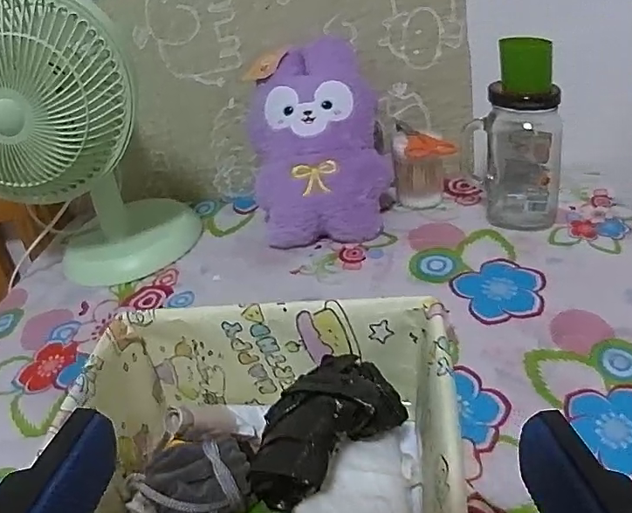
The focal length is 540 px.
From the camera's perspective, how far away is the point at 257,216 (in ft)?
2.030

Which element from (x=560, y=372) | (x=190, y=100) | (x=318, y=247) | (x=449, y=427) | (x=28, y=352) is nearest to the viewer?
(x=449, y=427)

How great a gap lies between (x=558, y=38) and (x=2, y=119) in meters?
0.581

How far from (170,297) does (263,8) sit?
33.3 cm

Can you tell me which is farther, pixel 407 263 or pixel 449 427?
pixel 407 263

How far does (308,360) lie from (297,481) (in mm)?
98

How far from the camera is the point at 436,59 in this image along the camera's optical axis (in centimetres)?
57.3

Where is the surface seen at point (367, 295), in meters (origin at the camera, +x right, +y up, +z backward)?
(0.044, -0.034, -0.464)

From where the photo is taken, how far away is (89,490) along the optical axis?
9.3cm

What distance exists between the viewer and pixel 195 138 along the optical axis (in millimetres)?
647

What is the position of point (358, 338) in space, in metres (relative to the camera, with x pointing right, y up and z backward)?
(0.024, -0.046, -0.300)

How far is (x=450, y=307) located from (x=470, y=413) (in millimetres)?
114

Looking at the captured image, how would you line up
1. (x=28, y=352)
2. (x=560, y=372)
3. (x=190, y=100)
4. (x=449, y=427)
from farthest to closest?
(x=190, y=100)
(x=28, y=352)
(x=560, y=372)
(x=449, y=427)

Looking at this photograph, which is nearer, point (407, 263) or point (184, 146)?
point (407, 263)

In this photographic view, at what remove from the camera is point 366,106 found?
0.534 m

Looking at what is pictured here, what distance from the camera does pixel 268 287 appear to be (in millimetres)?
495

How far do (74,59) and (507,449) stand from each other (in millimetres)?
432

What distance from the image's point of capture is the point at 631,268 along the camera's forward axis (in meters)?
0.435

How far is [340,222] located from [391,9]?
249 mm

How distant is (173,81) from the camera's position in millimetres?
609

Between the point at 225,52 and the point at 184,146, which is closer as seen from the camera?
the point at 225,52

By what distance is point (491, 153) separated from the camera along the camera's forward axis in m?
0.496

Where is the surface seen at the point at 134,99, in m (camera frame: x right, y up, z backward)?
(-0.157, 0.137, -0.435)
